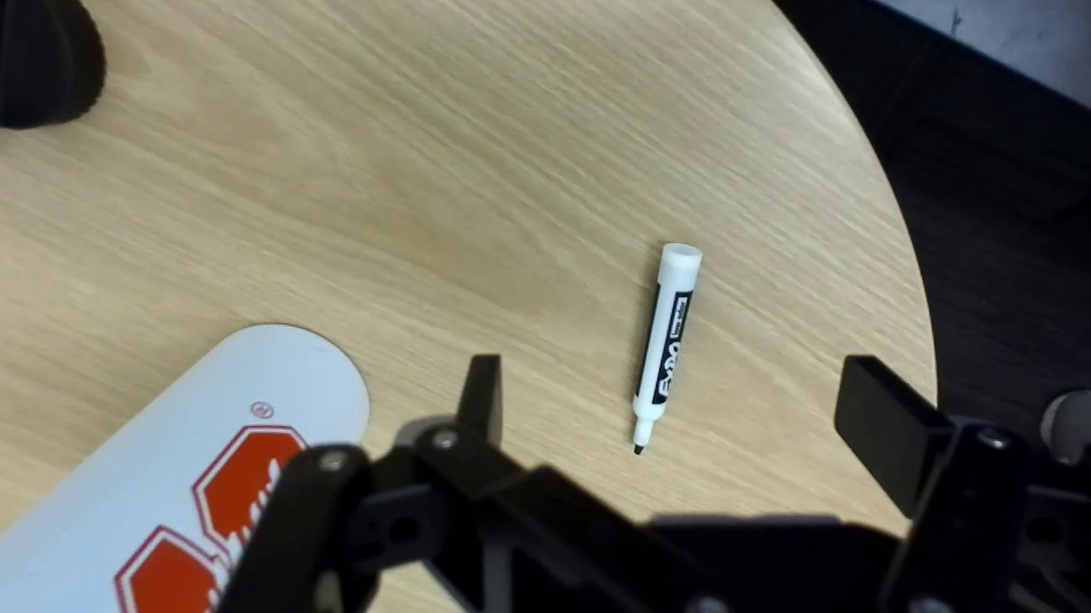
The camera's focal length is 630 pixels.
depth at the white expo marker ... 28.9 cm
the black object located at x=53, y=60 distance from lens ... 25.7 cm
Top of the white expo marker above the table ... 1.9 cm
